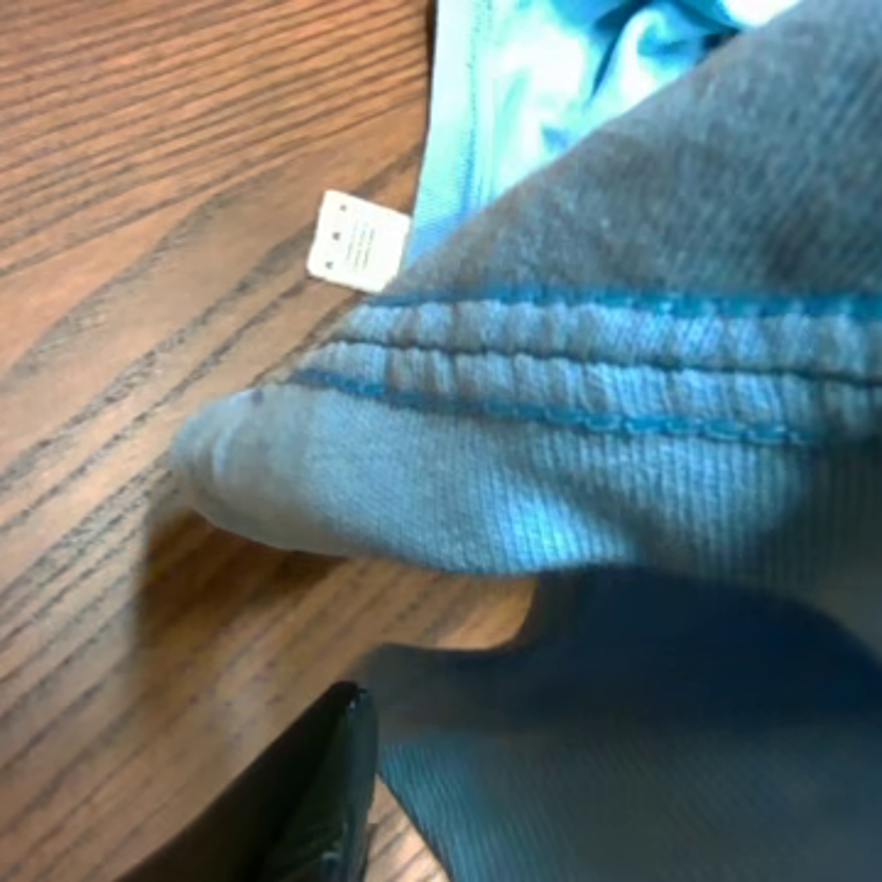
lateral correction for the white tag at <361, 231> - Left.
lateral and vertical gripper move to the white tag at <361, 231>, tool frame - Left by 0.04 metres / up by 0.03 metres.
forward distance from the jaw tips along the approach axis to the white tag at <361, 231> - 0.14 metres.
